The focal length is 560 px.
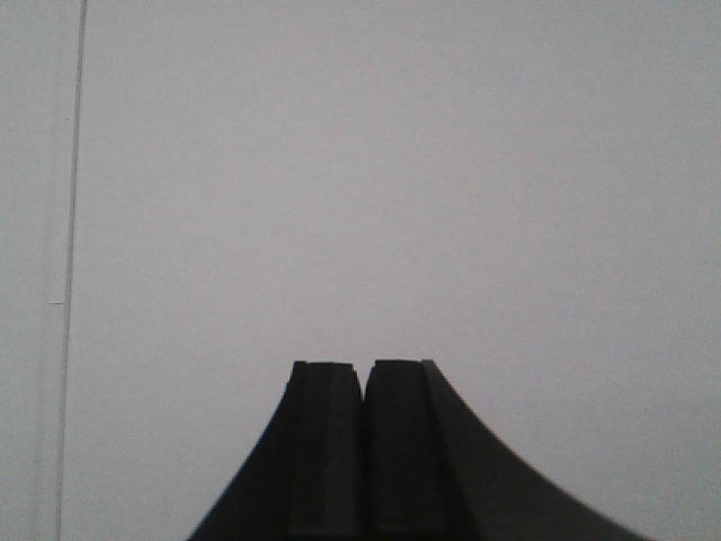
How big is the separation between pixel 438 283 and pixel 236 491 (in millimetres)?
837

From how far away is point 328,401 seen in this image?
0.092 meters

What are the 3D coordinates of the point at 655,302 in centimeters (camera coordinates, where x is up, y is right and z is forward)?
(-8.3, 47.3, 89.9)

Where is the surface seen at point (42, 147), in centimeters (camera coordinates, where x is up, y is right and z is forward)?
(17.0, -51.7, 91.2)

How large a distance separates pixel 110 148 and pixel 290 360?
45.8 centimetres

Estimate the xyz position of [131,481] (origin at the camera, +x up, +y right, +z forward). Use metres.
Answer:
(-0.349, -0.345, 0.845)

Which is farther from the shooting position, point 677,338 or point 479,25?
point 479,25

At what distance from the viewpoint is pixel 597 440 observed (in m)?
0.872

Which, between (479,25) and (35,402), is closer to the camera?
(35,402)

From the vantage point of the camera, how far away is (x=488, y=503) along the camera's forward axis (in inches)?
2.65

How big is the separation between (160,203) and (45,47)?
332 mm

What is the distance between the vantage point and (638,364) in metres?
0.887

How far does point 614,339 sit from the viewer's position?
891 millimetres

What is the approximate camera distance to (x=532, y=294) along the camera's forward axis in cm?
89.9

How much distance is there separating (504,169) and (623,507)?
559mm

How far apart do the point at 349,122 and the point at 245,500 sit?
0.896 metres

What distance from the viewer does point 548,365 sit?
885 mm

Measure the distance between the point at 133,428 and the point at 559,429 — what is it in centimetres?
65.7

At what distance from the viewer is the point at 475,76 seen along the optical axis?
0.948 metres

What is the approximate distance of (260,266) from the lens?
2.936 feet
